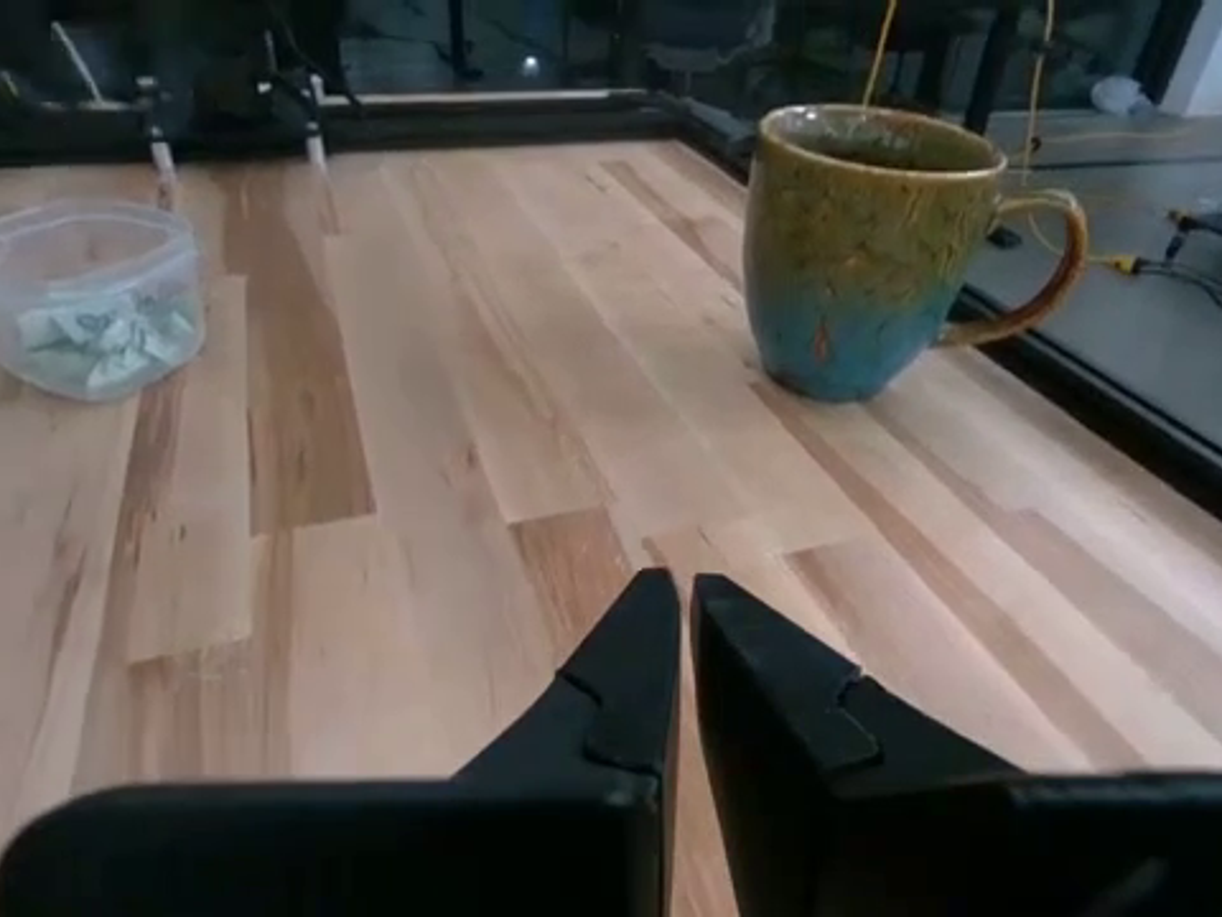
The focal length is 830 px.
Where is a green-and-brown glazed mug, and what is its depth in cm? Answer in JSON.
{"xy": [874, 199], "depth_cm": 31.4}
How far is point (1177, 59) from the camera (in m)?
4.08
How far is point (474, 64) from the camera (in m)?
3.49
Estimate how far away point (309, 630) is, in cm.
25.7
